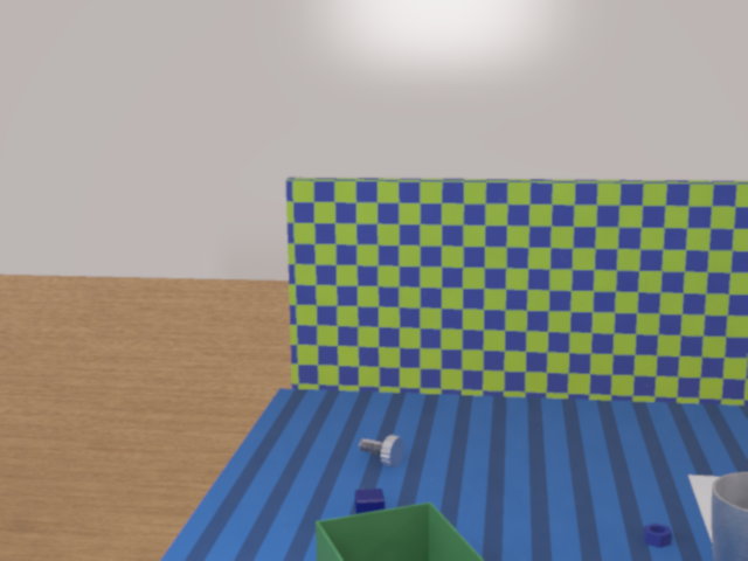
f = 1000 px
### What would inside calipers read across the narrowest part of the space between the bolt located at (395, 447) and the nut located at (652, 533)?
24 cm

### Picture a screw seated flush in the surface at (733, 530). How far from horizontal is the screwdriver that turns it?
4°

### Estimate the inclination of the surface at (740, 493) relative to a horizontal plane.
87°

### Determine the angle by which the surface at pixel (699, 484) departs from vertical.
90°

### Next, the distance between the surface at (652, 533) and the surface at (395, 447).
25 cm

